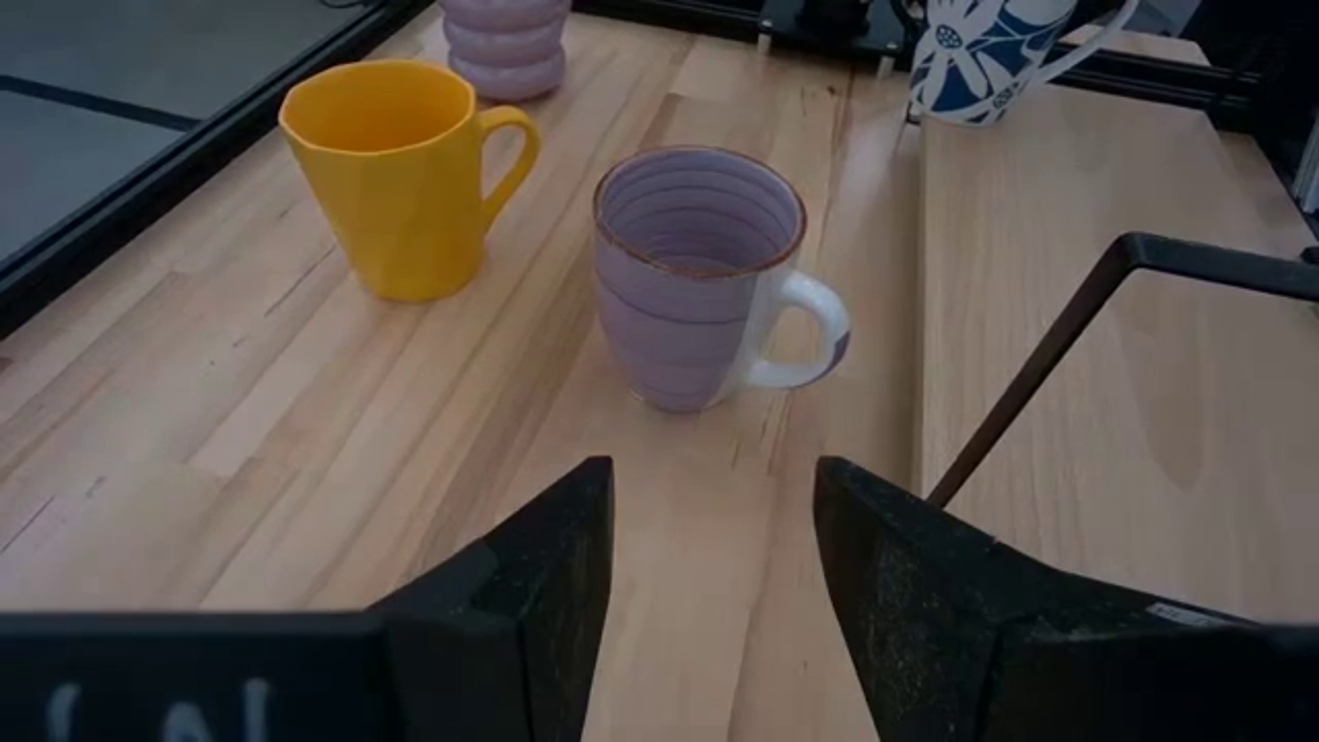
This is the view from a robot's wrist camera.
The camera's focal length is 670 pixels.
Of the white handle at (808, 295) and the purple ribbed mug at (697, 213), the camera is closer to the white handle.
The purple ribbed mug at (697, 213) has a width of 8 cm.
The range from the camera to the orange mug at (386, 126) is 35 cm.
